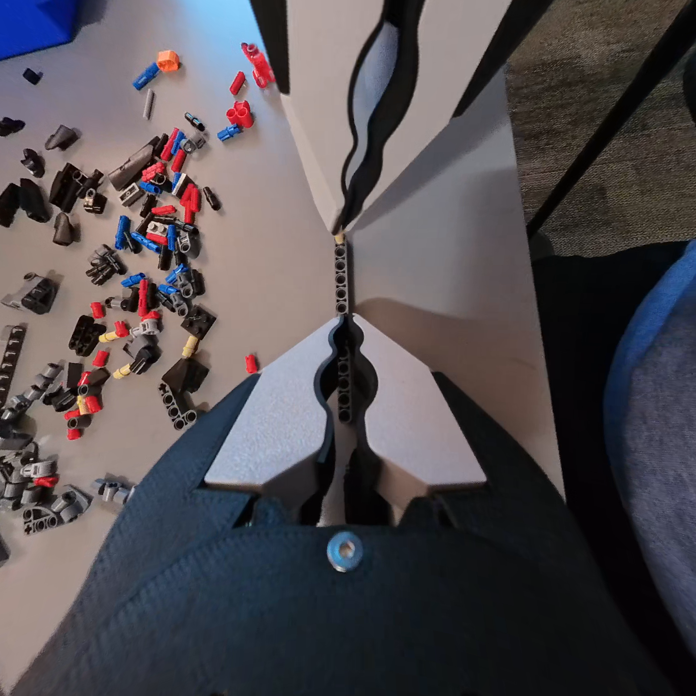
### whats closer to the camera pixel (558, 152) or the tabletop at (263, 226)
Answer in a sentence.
That would be the tabletop at (263, 226).

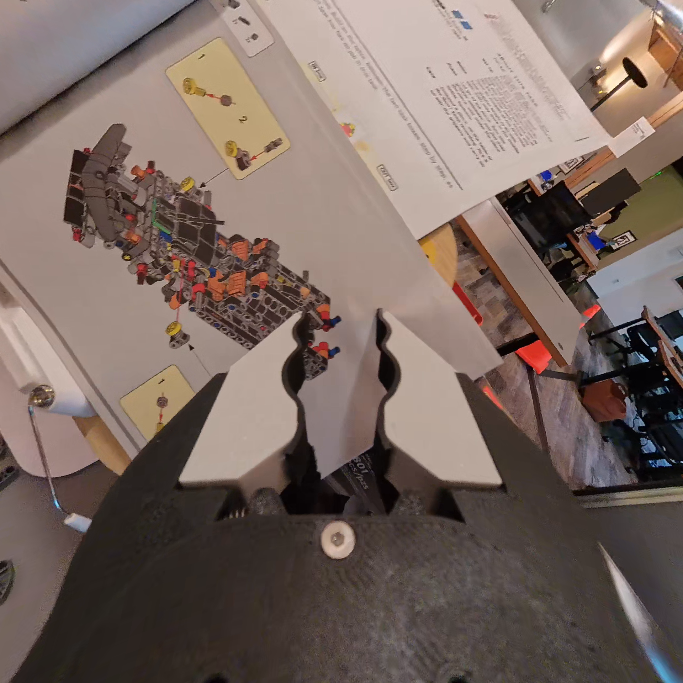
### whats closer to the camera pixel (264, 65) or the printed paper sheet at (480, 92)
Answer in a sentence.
That would be pixel (264, 65).

